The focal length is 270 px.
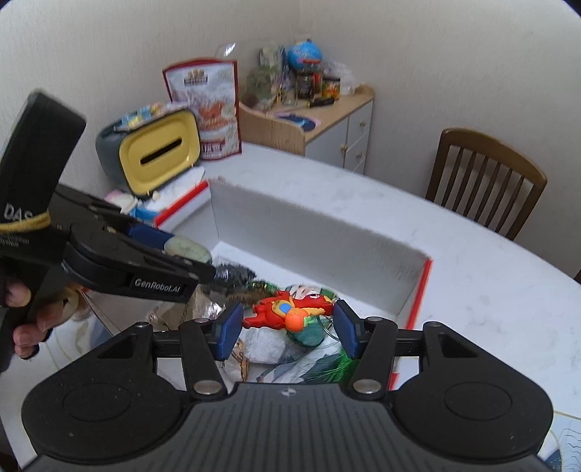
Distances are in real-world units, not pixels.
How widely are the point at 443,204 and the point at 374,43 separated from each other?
691mm

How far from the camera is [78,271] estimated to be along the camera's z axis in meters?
0.102

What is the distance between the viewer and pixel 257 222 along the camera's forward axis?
1.084 ft

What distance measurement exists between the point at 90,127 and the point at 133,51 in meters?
0.204

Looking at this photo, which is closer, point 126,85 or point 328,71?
point 126,85

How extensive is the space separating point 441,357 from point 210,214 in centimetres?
33.7

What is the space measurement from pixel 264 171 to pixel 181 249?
0.346 metres

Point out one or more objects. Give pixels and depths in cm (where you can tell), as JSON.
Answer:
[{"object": "bar", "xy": [187, 250]}, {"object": "cluttered cabinet", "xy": [327, 119], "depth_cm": 69.4}]

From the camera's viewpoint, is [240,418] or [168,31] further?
[168,31]

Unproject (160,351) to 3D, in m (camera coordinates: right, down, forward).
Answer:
(-0.044, 0.037, 0.081)

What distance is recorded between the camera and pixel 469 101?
0.736 m

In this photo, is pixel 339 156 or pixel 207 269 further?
pixel 339 156

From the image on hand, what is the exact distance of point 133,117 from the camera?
0.402 m

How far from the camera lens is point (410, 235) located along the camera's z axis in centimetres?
40.5

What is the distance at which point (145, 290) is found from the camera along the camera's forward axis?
5.21 inches

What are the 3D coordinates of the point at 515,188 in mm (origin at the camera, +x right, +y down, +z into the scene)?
(833, -199, 724)

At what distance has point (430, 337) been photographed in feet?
0.249

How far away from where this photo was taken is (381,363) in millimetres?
66
